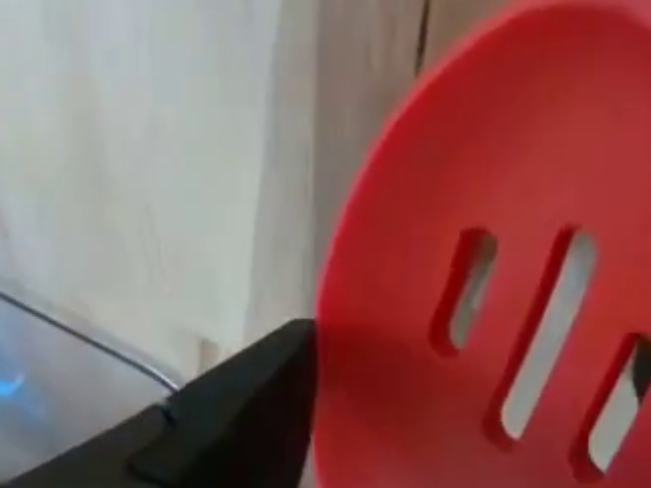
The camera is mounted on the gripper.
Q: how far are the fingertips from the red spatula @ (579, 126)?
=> 5.1cm.
